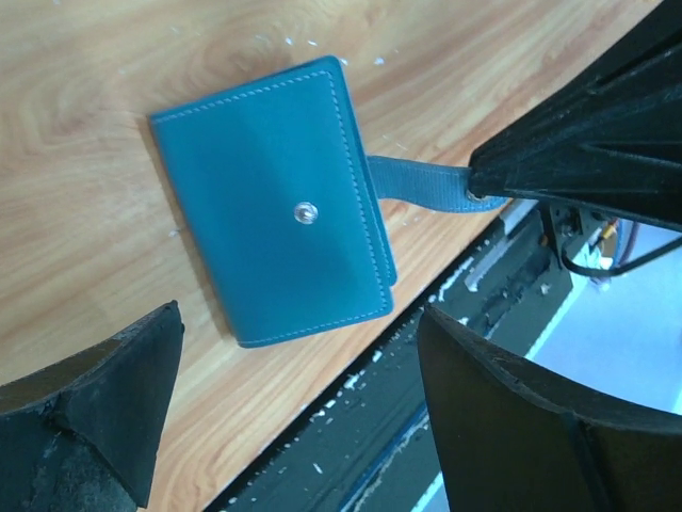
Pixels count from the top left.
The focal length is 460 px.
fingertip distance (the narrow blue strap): 3 in.
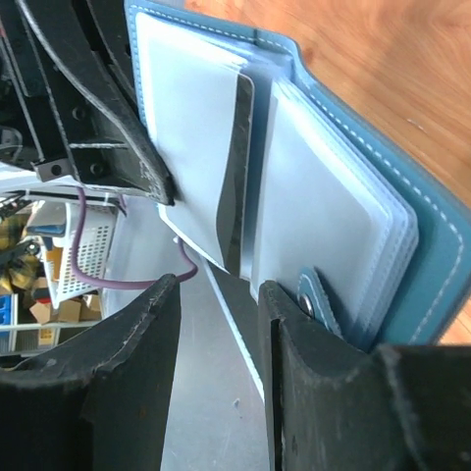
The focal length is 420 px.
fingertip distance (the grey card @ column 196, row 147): 2 in.
